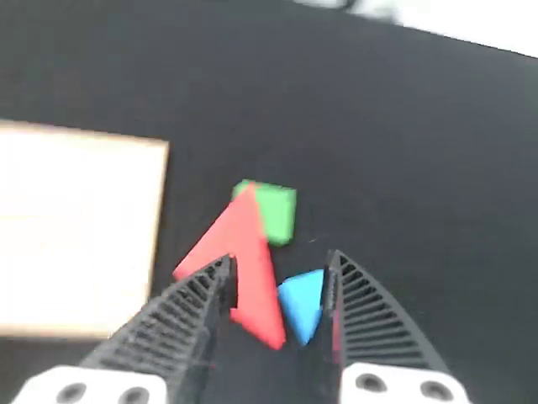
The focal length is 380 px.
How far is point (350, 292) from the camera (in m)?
0.107
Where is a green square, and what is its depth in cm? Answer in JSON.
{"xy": [273, 210], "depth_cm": 21.8}
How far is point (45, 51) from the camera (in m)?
0.271
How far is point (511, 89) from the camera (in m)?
0.347
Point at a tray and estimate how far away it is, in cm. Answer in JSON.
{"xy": [76, 227], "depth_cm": 20.5}
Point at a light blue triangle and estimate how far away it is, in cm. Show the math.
Location: (301, 303)
Edges: (300, 273), (300, 345)
Size in pixels = 345 - 273 = 72 px
Real size ~ 3.6 cm
Distance = focal length * real size / size in pixels = 380 * 3.6 / 72 = 19.0 cm
